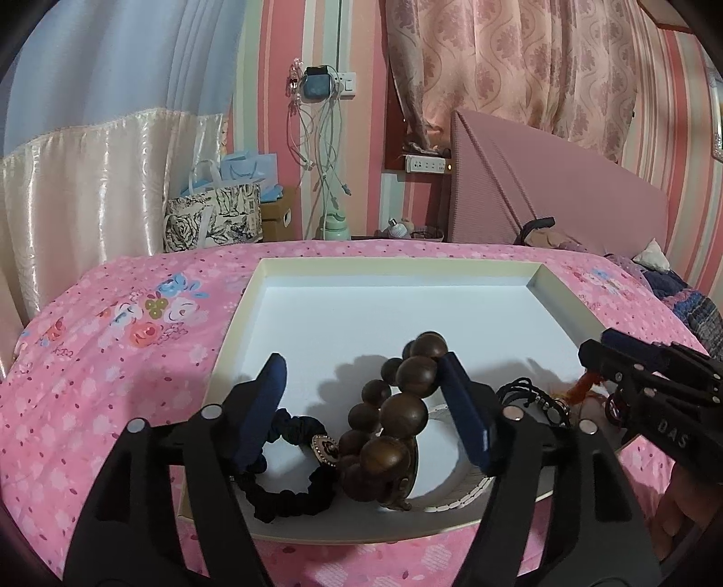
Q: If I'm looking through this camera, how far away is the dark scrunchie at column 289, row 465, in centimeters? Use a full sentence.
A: Measured from the camera, the dark scrunchie at column 289, row 465 is 13.0 centimeters away.
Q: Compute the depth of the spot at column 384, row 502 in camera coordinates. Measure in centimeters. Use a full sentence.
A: The depth of the spot at column 384, row 502 is 9.7 centimeters.
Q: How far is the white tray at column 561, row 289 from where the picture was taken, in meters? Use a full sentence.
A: The distance between the lens and the white tray at column 561, row 289 is 0.259 meters.
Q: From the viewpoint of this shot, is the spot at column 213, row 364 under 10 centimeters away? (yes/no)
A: no
